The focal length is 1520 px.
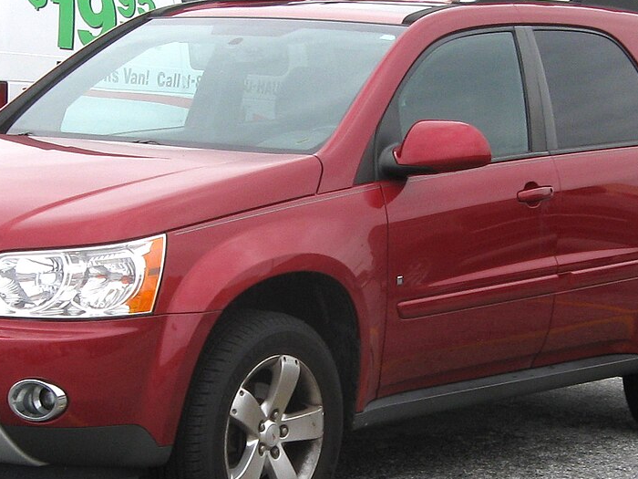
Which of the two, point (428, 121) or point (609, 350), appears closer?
point (428, 121)

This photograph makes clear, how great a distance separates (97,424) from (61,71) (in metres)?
2.17

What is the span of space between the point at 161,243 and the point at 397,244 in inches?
38.2

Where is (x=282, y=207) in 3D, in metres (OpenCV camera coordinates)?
(-0.11, -0.09, 4.45)

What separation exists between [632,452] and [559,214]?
1.10 m

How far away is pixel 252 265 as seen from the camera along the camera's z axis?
427 cm

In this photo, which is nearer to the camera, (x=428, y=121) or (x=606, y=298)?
(x=428, y=121)

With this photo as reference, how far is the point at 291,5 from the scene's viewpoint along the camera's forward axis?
18.4ft

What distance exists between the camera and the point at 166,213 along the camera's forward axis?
13.6ft

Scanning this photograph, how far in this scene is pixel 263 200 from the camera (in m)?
4.40

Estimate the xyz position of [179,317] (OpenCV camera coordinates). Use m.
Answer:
(-0.38, 0.21, 4.08)

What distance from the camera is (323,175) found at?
15.2ft

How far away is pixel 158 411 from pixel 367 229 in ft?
3.23

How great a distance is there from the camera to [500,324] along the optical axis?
5236mm

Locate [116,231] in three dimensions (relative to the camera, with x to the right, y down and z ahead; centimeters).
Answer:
(-54, -2, 405)

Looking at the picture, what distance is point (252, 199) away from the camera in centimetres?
438

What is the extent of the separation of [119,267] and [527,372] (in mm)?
1969

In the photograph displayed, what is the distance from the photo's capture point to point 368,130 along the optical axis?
15.9 feet

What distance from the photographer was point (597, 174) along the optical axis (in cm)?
563

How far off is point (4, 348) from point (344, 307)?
47.2 inches
